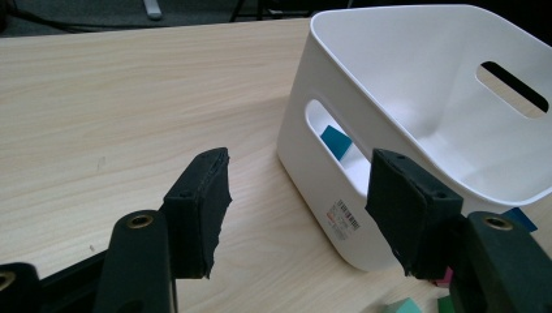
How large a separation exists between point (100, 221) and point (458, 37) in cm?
41.6

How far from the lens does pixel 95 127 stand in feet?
0.93

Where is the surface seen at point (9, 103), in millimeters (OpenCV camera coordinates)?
(-265, -53, 279)

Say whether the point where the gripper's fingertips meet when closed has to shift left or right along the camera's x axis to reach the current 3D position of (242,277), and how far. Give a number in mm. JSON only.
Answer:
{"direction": "left", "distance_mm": 37}

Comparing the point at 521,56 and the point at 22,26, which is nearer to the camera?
the point at 521,56

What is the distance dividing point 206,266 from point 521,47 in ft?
1.24

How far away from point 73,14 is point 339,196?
5.727ft

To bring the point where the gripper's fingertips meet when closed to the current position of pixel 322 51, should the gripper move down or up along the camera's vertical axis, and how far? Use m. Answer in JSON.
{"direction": "up", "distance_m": 0.077}

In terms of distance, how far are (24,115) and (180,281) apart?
22.8cm

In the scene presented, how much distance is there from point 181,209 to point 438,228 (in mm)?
62

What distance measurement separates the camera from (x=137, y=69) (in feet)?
1.14

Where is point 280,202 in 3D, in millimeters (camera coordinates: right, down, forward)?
(4, 45, 278)

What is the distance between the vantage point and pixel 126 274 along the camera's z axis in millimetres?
56

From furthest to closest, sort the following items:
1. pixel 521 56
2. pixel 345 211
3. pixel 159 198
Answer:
pixel 521 56
pixel 159 198
pixel 345 211

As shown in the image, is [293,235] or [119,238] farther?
[293,235]

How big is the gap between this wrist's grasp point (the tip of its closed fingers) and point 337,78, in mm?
94

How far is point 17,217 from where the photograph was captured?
0.719ft

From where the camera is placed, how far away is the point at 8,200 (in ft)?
0.74

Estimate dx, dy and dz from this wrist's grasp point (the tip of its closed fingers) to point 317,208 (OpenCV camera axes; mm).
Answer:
(27, 39, 140)

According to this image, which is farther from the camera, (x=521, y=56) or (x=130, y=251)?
(x=521, y=56)

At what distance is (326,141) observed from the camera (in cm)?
30.6

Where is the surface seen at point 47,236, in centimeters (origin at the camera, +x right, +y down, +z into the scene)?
(-17.6, 6.1, 21.5)

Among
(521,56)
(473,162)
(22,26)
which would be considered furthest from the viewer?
(22,26)

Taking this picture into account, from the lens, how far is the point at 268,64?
1.351 feet

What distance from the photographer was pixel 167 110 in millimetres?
318

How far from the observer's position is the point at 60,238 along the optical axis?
0.22 meters

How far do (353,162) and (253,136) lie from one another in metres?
0.12
